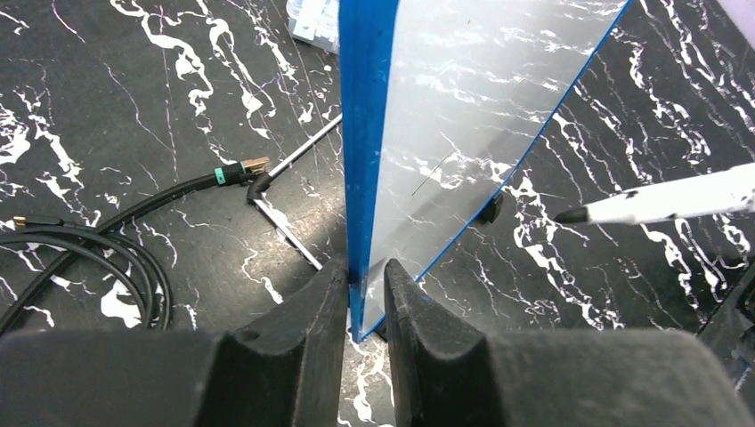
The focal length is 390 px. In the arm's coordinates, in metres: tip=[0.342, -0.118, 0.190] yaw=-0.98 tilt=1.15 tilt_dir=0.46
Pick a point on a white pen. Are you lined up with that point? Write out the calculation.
White pen: pixel (714, 193)
Where the gripper would land if lowered straight down: (364, 263)
Error right in the picture ≈ 0.045 m
Error up in the picture ≈ 0.002 m
Picture right, in the arm's axes = (cos(yaw), sin(yaw)) = (cos(-0.98), sin(-0.98)) = (0.557, -0.830)
Picture up, in the arm's axes = (-sin(yaw), cos(yaw)) = (0.830, 0.557)
Move = error right × picture right + error up × picture up = 0.045 × (0.557, -0.830) + 0.002 × (0.830, 0.557) = (0.027, -0.036) m
Goal = tip + move = (0.342, -0.118) + (0.027, -0.036) = (0.369, -0.154) m
Distance to move = √(0.027² + (-0.036)²) = 0.045 m
Lined up (within 0.02 m)? 0.045 ≥ 0.02, so no
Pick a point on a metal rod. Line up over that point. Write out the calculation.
Metal rod: pixel (289, 159)
Where the gripper would land if lowered straight down: (364, 263)
Error right in the picture ≈ -0.019 m
Error up in the picture ≈ 0.107 m
Picture right, in the arm's axes = (cos(yaw), sin(yaw)) = (cos(-0.98), sin(-0.98)) = (0.557, -0.830)
Picture up, in the arm's axes = (-sin(yaw), cos(yaw)) = (0.830, 0.557)
Move = error right × picture right + error up × picture up = -0.019 × (0.557, -0.830) + 0.107 × (0.830, 0.557) = (0.078, 0.075) m
Goal = tip + move = (0.342, -0.118) + (0.078, 0.075) = (0.420, -0.043) m
Distance to move = √(0.078² + 0.075²) = 0.108 m
Lined up before the move (within 0.02 m)? 0.108 ≥ 0.02, so no
